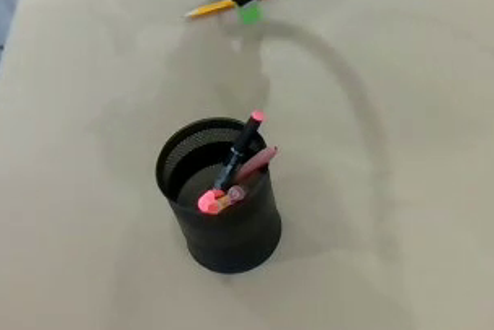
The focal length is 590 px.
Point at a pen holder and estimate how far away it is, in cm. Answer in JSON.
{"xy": [231, 241], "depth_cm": 43.5}
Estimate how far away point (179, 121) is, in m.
0.573
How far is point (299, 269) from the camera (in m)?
0.475
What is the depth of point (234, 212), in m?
0.404
